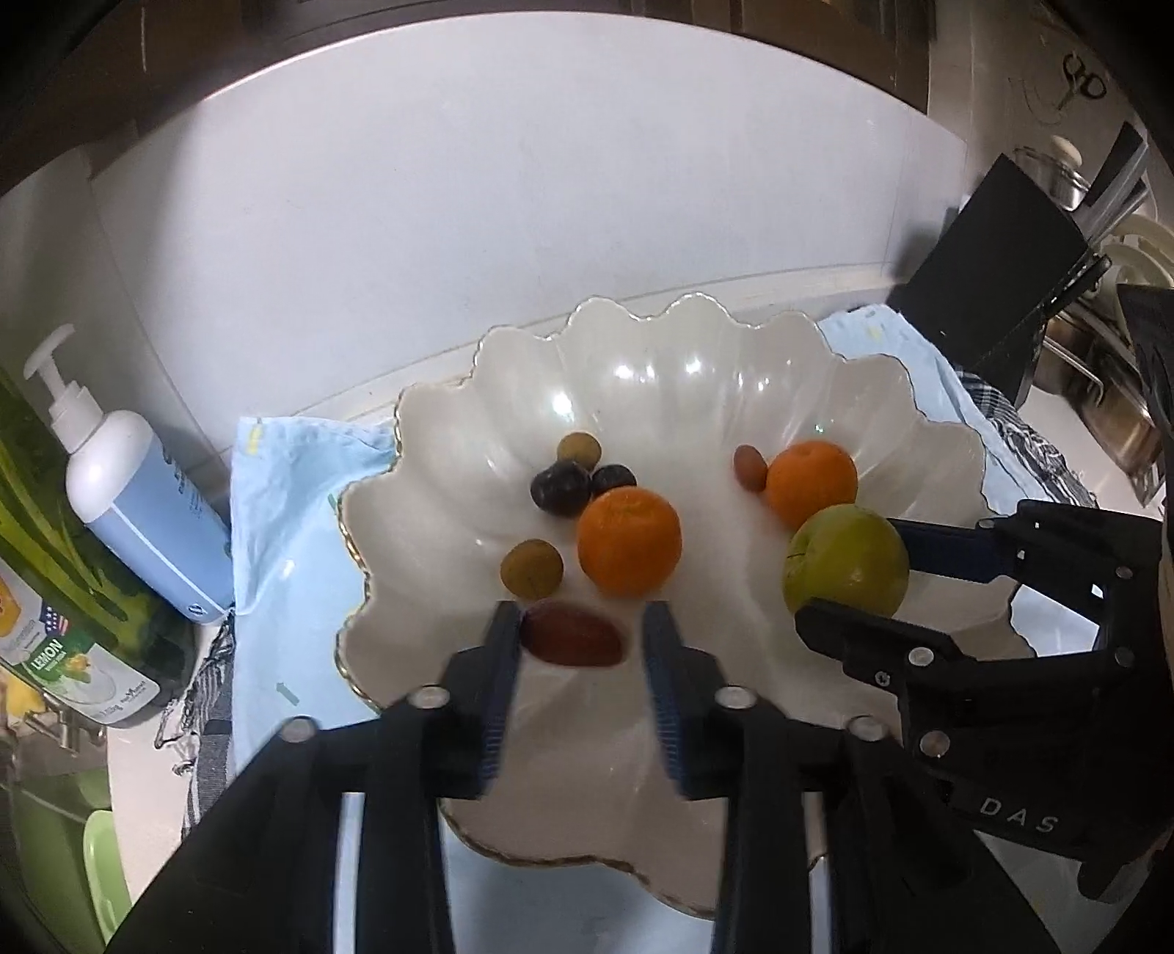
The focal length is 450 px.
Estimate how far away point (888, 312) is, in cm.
30.4
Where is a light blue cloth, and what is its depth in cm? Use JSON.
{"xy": [299, 584], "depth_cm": 20.6}
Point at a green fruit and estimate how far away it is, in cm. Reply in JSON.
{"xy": [850, 558], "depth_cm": 12.2}
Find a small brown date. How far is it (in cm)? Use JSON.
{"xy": [564, 634], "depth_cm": 11.3}
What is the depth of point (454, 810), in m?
0.088
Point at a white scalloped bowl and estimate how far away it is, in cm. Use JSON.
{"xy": [670, 392], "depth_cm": 25.1}
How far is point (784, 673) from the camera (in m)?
0.163
